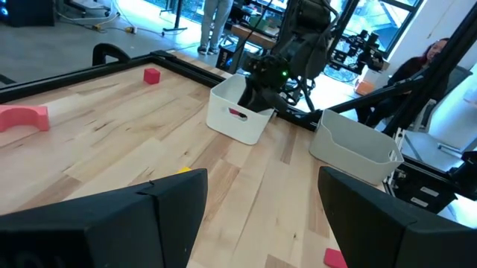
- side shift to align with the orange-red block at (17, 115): left by 0.353 m
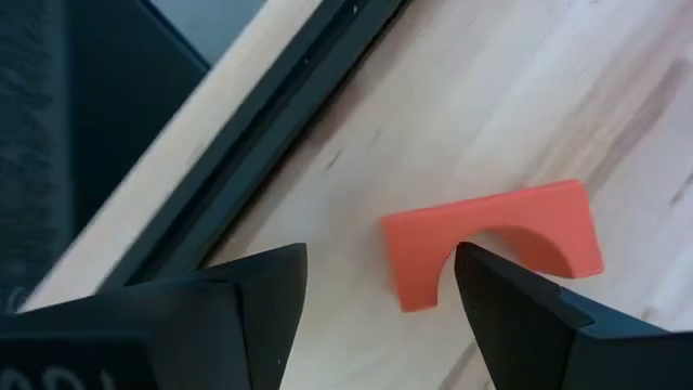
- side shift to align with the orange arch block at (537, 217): right by 0.043 m
